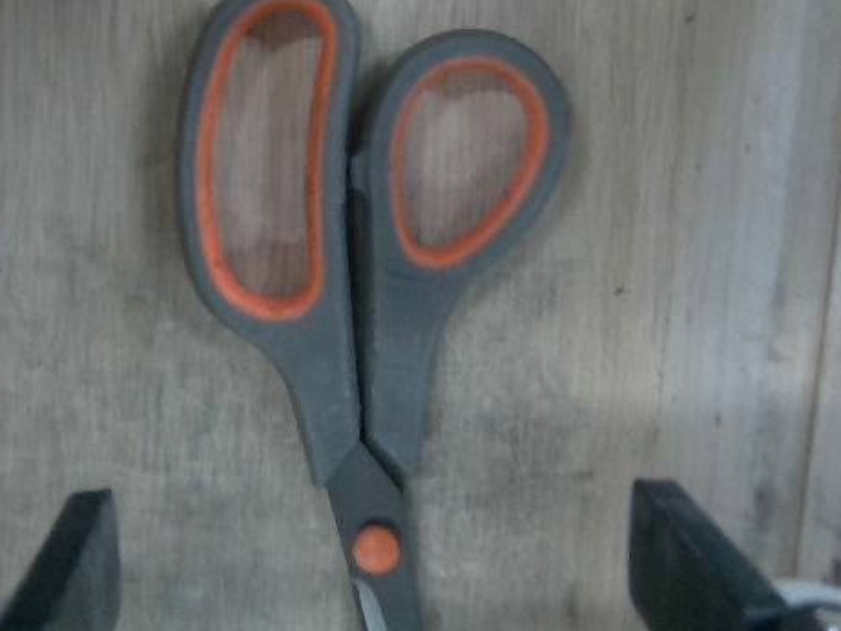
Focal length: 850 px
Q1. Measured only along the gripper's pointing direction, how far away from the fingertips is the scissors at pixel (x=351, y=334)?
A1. 1.2 centimeters

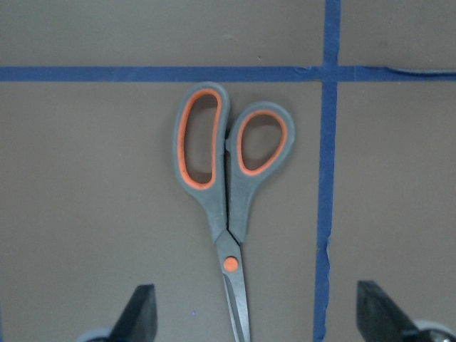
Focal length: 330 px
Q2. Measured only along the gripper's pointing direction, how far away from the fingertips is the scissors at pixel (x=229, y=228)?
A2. 6.4 centimeters

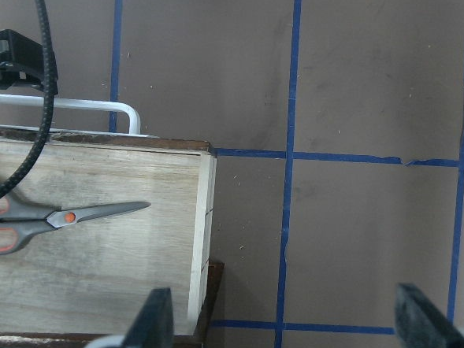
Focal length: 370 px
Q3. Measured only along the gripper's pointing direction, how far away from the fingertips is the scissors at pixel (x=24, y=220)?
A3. 20.9 centimeters

